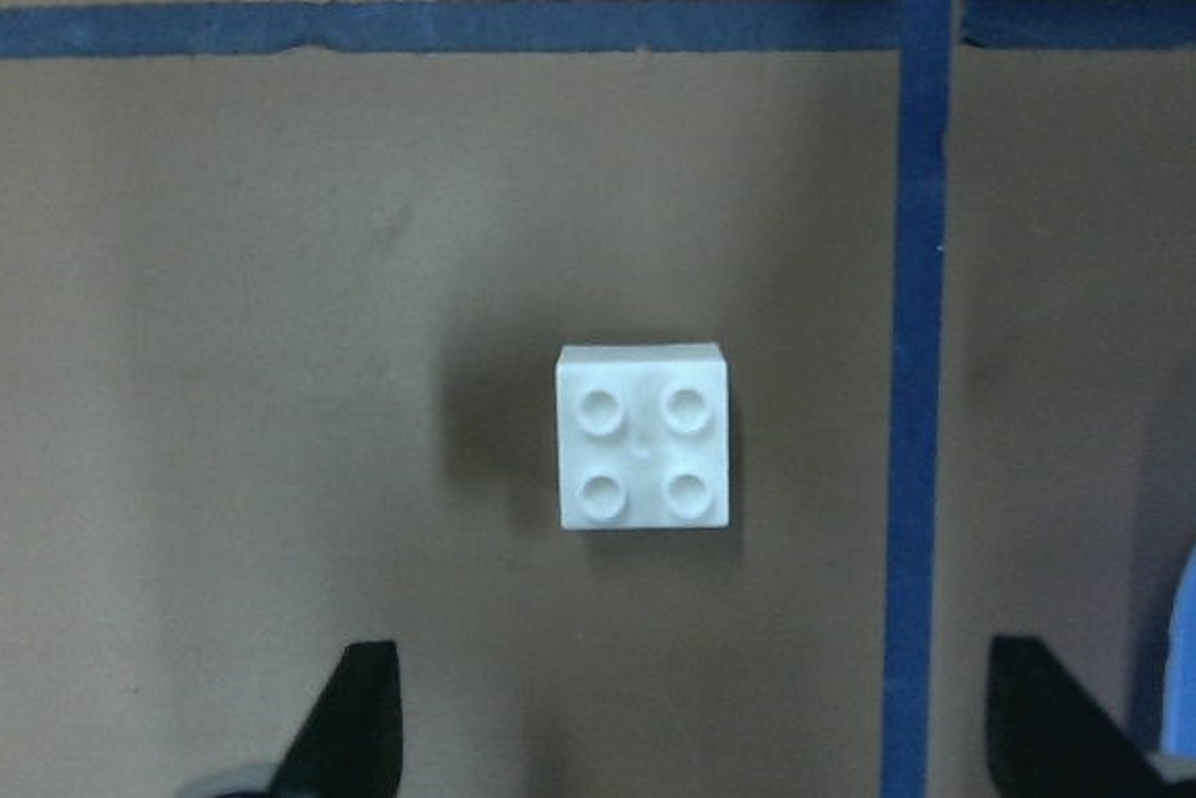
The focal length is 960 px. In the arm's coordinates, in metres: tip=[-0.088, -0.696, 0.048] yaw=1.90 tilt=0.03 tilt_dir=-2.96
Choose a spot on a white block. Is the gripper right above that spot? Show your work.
White block: pixel (644, 408)
Spot straight below the gripper: (684, 563)
Error right in the image: about -0.008 m
Error up in the image: about 0.036 m
Image right, in the arm's axes = (cos(yaw), sin(yaw)) = (cos(1.90), sin(1.90)) = (-0.323, 0.946)
Image up, in the arm's axes = (-sin(yaw), cos(yaw)) = (-0.946, -0.323)
Move = error right * image right + error up * image up = -0.008 * (-0.323, 0.946) + 0.036 * (-0.946, -0.323) = (-0.031, -0.019) m
Target = tip + move = (-0.088, -0.696) + (-0.031, -0.019) = (-0.119, -0.715) m
Length of the move = sqrt((-0.031)^2 + (-0.019)^2) = 0.036 m
Lined up (within 0.02 m)? 0.036 >= 0.02, so no
